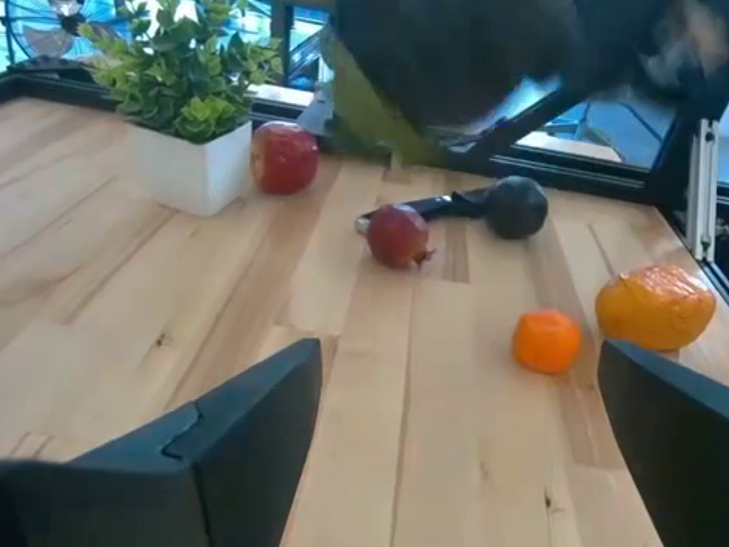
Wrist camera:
If the gripper is at the image centre, which way, right or left, must it move in the image to get away from the larger orange fruit at 654,307?
left
Looking at this photo, which side of the larger orange fruit at 654,307 holds the red apple, right or left?
left
To grab the red apple, should the gripper head right or left in the camera's view?
left
